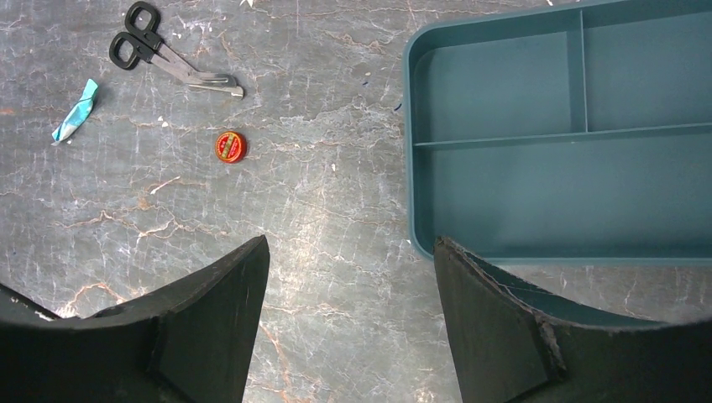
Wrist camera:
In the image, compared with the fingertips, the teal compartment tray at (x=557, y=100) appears higher.
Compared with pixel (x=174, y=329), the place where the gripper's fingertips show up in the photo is higher.
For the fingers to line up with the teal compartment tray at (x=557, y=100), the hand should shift 0.136 meters right.
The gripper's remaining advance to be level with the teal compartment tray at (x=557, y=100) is 0.123 meters.
